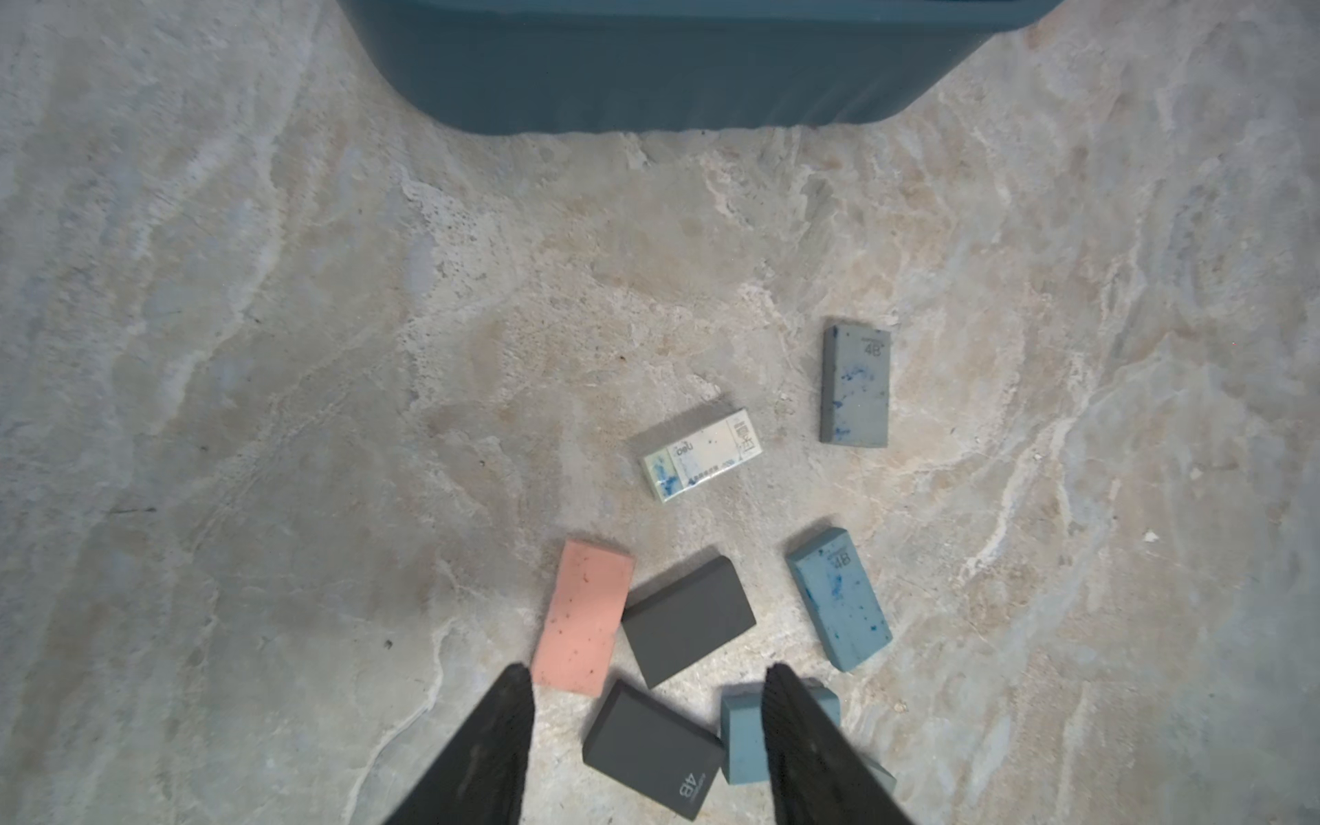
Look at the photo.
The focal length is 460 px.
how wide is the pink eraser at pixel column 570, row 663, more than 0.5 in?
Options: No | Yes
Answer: Yes
